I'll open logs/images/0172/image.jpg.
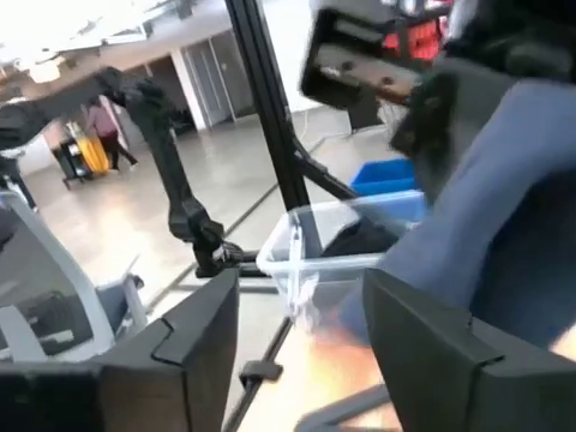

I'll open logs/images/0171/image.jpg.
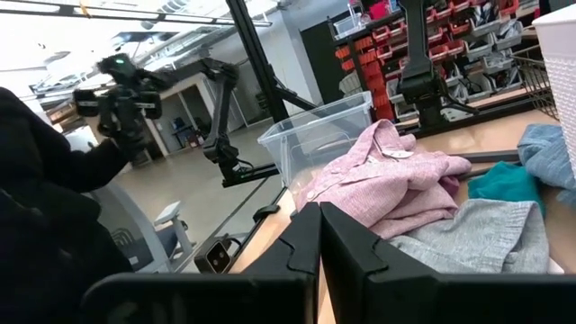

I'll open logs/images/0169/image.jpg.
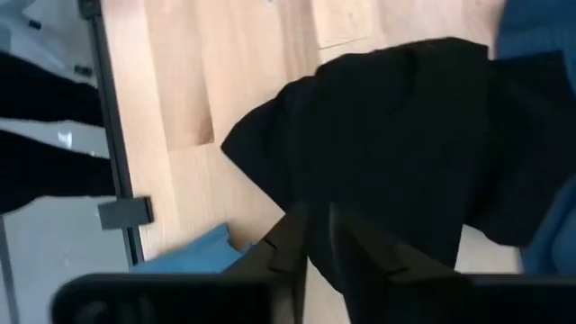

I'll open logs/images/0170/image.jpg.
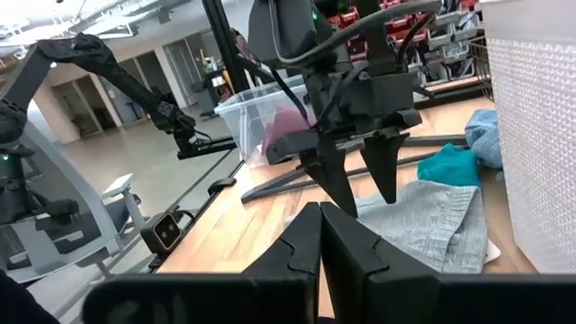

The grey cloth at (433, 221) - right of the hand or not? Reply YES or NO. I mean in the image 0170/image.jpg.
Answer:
YES.
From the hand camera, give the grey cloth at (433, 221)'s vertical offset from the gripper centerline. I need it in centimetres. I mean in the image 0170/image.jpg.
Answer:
A correction of 11.2 cm down.
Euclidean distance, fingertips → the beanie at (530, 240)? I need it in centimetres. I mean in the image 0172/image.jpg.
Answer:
Around 7.5 cm, I'd say.
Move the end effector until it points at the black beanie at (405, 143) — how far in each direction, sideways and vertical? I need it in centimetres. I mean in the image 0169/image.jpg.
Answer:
5.2 cm right and 1.1 cm up to line up with the black beanie at (405, 143).
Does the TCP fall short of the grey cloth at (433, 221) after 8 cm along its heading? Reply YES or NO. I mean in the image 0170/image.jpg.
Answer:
YES.
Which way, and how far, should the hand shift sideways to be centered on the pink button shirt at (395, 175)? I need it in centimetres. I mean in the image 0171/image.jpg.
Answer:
Should be 12.2 cm right.
